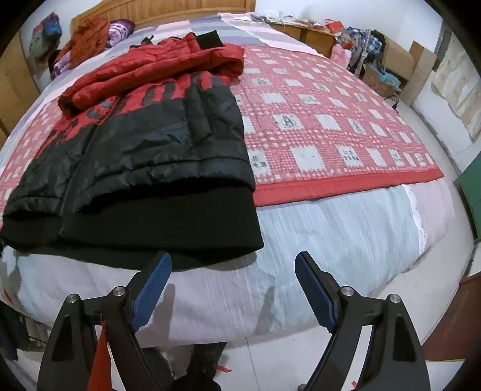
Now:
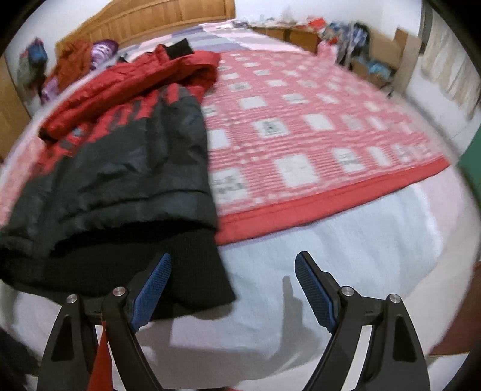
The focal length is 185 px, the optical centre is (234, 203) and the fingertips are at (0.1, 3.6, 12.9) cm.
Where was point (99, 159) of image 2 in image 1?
[137, 128]
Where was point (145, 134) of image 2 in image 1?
[185, 112]
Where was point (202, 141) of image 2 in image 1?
[240, 124]
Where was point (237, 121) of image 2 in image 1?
[261, 112]
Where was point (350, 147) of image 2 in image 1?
[353, 146]
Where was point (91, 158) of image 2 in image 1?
[127, 127]
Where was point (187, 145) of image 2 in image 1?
[229, 126]
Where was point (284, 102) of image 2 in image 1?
[300, 100]
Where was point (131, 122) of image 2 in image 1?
[168, 101]
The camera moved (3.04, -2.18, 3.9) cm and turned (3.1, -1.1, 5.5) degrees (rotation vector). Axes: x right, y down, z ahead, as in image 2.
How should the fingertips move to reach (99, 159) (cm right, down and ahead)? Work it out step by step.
Match in image 1: (137, 128)
Lens distortion: too large to triangulate
Estimated depth ≈ 17.3 cm
Right of the camera ≈ -16.1 cm
Down from the camera ≈ -5.2 cm
Offset = (right, down, depth) - fingertips = (-16.1, -5.2, 17.3) - (0.1, 3.6, 12.9) = (-16.2, -8.8, 4.4) cm
Is that point where the fingertips would close? no
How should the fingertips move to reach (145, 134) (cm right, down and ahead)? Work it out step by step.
Match in image 1: (185, 112)
Lens distortion: too large to triangulate
Estimated depth ≈ 18.7 cm
Right of the camera ≈ -10.4 cm
Down from the camera ≈ -8.0 cm
Offset = (right, down, depth) - fingertips = (-10.4, -8.0, 18.7) - (0.1, 3.6, 12.9) = (-10.5, -11.6, 5.8) cm
Is that point where the fingertips would close? no
